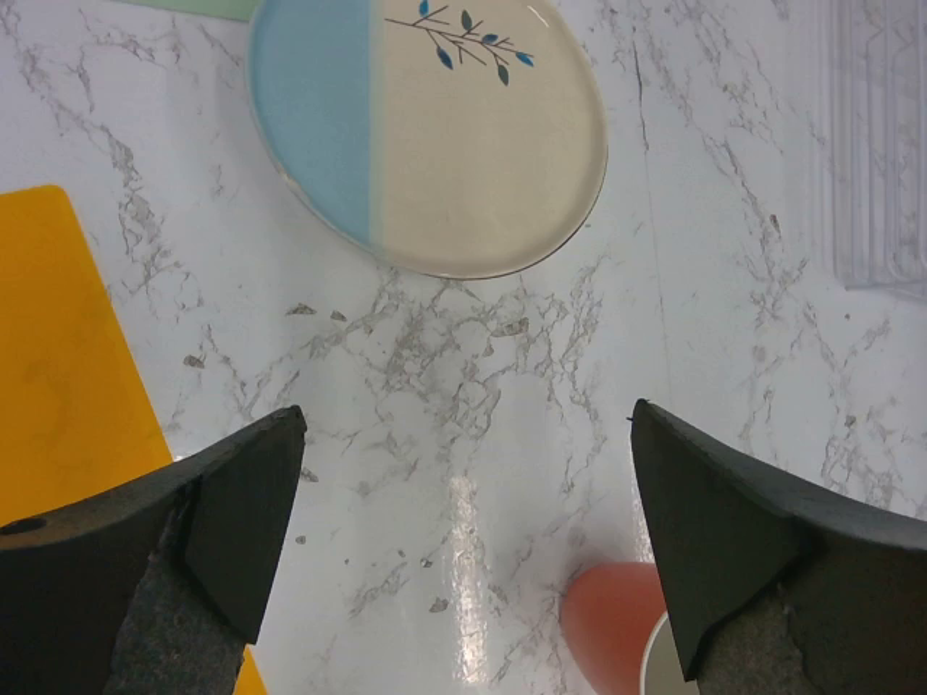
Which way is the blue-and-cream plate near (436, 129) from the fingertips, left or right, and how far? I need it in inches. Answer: 0.7 in to the left.
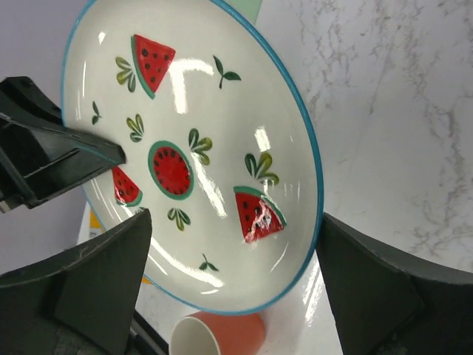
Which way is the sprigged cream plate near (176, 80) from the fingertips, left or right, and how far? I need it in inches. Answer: 1.2 in to the left.
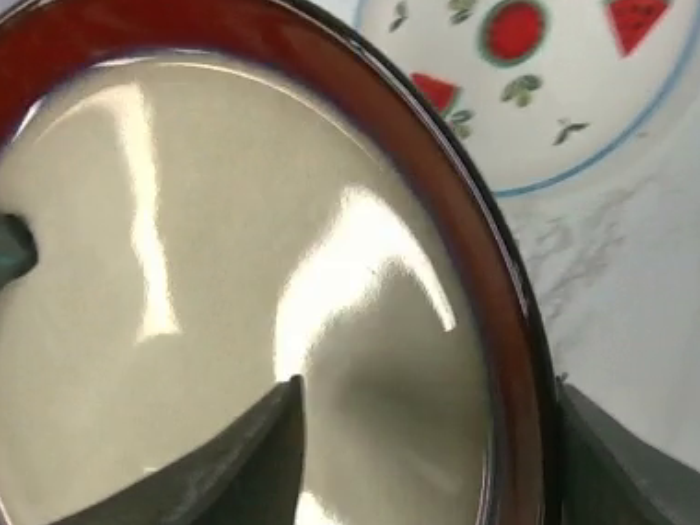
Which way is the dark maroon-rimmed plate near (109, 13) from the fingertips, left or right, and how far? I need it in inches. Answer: 2.9 in to the left.
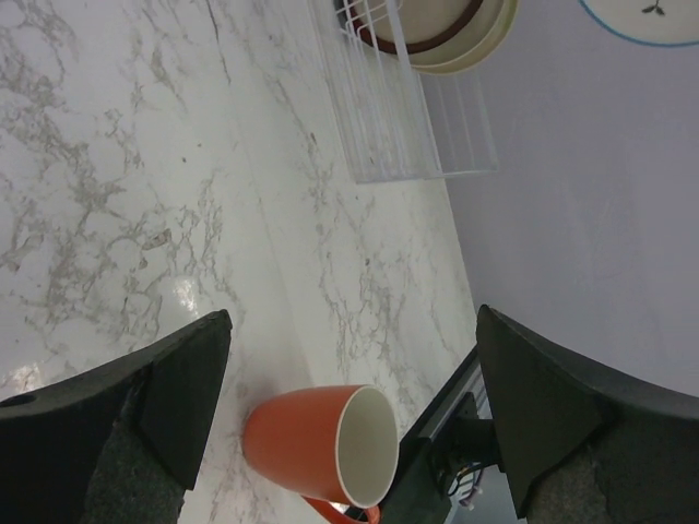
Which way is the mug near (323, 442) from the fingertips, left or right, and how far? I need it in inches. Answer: 0.8 in to the left.
